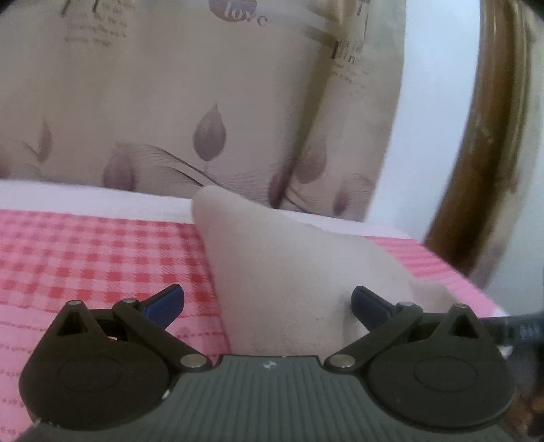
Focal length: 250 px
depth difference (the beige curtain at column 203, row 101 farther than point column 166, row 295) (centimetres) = 25
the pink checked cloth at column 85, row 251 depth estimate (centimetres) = 19
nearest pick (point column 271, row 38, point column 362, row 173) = point column 271, row 38
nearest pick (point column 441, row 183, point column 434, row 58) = point column 434, row 58
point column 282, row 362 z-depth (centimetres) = 6
